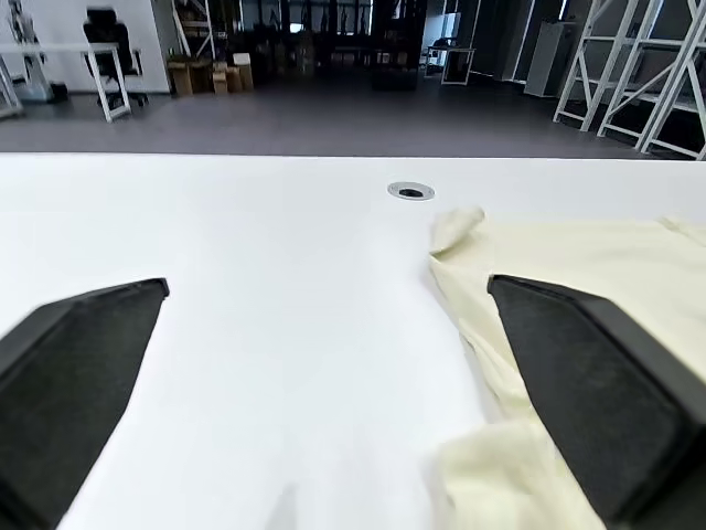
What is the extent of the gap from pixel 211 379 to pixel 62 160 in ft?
1.666

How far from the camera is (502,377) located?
0.206 m

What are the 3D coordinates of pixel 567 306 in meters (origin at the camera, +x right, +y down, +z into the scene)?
(0.044, 0.005, 0.067)

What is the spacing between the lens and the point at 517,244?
0.360 m

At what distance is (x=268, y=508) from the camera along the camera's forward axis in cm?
14.1

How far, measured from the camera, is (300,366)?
0.208m

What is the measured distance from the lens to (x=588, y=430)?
0.061 m

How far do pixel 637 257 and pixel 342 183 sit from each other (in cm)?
35.6

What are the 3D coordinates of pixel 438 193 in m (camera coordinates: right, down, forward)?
(0.123, -0.121, 0.470)

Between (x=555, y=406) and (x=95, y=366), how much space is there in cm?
9.9

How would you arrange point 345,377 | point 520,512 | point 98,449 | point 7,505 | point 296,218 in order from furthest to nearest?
1. point 296,218
2. point 345,377
3. point 520,512
4. point 98,449
5. point 7,505

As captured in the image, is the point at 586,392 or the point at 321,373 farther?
the point at 321,373

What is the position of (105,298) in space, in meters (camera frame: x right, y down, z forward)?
(-0.054, 0.004, 0.074)

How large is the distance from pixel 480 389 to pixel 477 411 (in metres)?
0.018

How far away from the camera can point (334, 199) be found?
1.426 ft

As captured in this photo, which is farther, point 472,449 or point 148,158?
point 148,158

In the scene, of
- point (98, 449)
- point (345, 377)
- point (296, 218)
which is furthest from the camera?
point (296, 218)

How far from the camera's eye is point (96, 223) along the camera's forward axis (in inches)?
13.52

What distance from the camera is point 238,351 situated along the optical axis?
0.701ft

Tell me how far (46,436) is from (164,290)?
0.049 meters

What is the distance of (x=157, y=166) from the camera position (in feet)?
1.605

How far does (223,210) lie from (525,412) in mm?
351

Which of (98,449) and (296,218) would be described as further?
(296,218)
